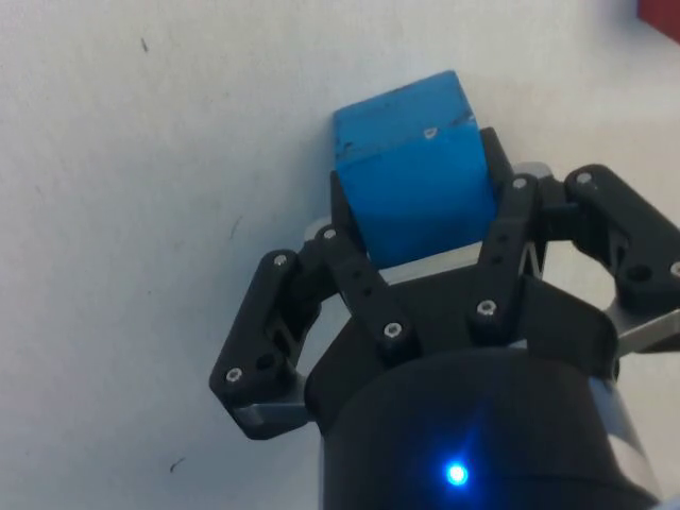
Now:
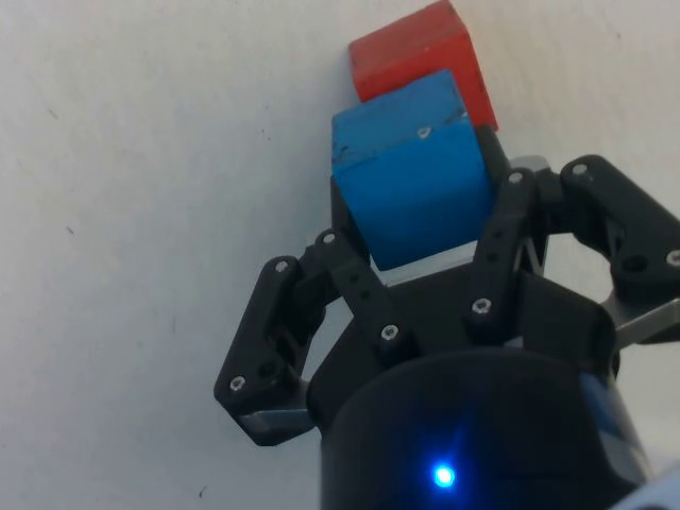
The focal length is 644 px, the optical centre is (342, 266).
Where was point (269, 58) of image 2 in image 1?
out of view
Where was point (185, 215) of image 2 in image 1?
[323, 73]
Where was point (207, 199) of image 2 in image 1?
[364, 57]
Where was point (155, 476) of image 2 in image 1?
[124, 436]
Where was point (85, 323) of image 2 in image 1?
[115, 202]
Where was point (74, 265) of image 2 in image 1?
[135, 108]
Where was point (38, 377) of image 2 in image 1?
[14, 267]
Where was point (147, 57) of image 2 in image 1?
out of view
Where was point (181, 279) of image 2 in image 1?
[276, 169]
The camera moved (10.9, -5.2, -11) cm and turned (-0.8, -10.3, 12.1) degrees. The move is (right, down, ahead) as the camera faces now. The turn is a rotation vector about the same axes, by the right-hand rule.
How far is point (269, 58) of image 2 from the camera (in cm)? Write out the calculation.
In image 1: out of view, so can't triangulate
Depth ≈ 31.0 cm
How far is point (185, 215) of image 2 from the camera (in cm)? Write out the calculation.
In image 1: (323, 73)
Lens distortion: small
Without the rotation = (323, 73) rotated by (0.8, 10.3, -12.1) degrees = (397, 58)
Disparity in x = 397 − 185 = 212 px
Pixels from centre = 397 − 342 = 55 px
Depth = (focal length × move right − pixels from centre × move ahead) ÷ disparity = (644 × 10.9 − 55 × (-11)) ÷ 212 = (7019.6 − (-605)) ÷ 212 = 7624.6 ÷ 212 = 36.0 cm
